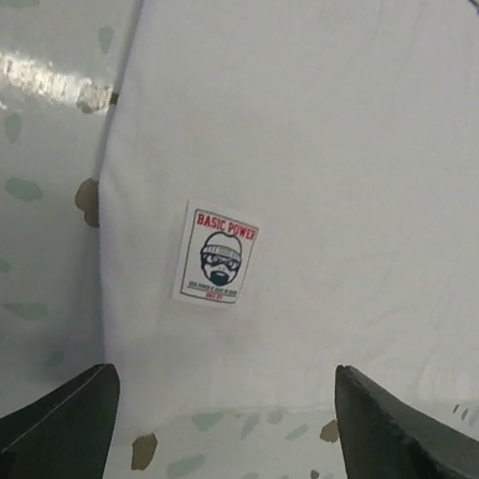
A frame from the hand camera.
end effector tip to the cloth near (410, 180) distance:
18.8 centimetres
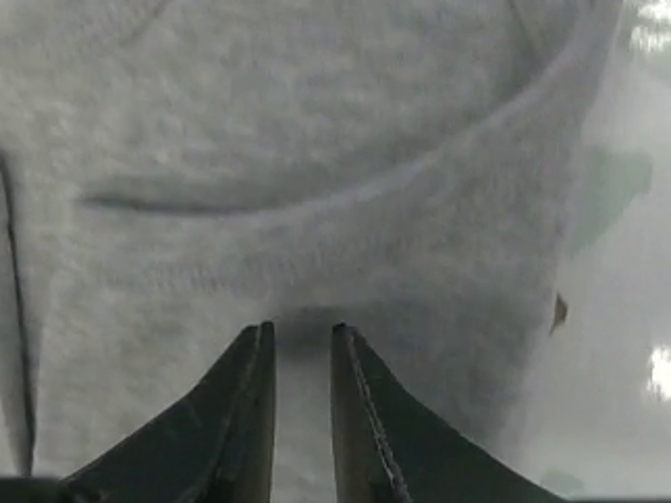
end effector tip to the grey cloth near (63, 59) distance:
7.5 centimetres
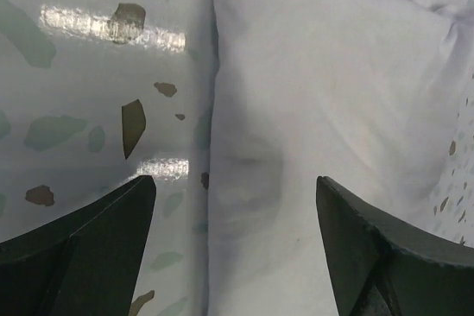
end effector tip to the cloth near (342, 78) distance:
11.4 centimetres
